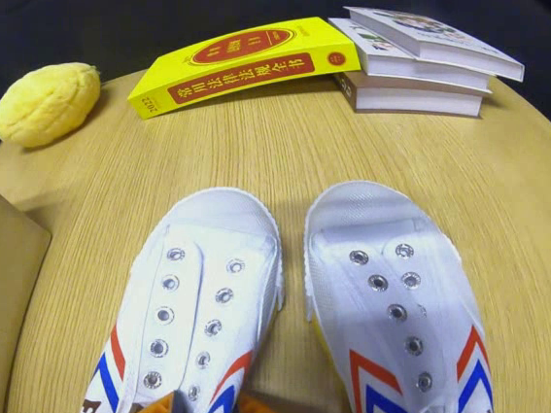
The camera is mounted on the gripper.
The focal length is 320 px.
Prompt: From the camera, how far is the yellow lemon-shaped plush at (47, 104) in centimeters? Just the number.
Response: 32.6

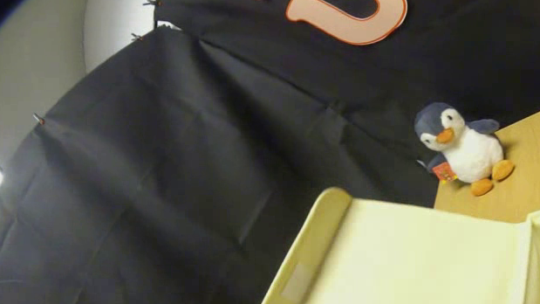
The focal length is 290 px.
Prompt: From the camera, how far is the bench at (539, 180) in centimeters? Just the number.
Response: 35.0

